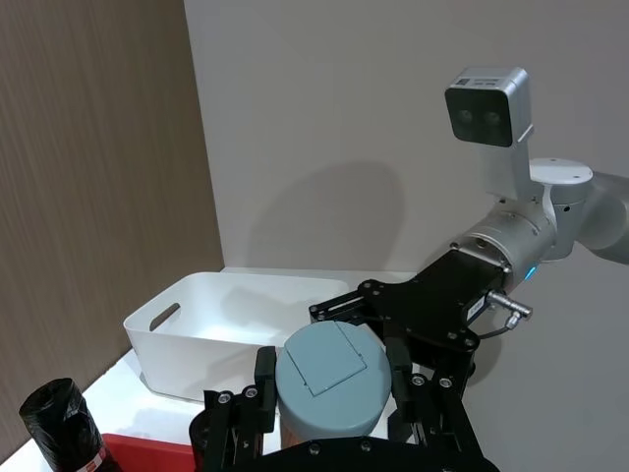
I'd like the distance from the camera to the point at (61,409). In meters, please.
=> approximately 0.319 meters
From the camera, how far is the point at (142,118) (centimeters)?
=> approximately 70.0 centimeters
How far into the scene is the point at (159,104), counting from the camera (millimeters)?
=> approximately 745 millimeters
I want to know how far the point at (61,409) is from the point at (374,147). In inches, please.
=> approximately 26.8 inches
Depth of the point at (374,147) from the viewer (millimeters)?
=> approximately 816 millimeters
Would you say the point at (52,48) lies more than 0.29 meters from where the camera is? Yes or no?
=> yes
